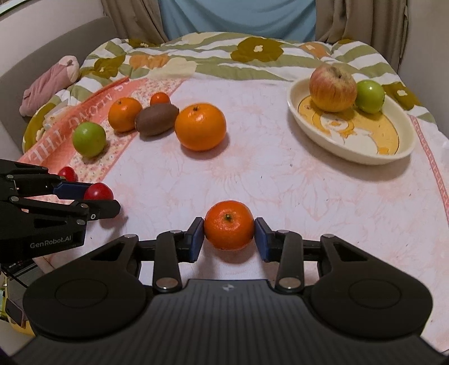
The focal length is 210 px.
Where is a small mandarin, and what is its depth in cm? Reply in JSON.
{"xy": [229, 229], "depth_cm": 12.7}
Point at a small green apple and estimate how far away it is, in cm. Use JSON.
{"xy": [370, 95], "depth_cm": 24.1}
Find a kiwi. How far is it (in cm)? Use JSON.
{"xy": [156, 119], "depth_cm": 26.2}
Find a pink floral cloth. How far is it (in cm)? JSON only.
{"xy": [281, 182], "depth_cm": 21.1}
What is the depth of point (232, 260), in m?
0.165
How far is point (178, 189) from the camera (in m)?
0.219
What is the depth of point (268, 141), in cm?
25.3
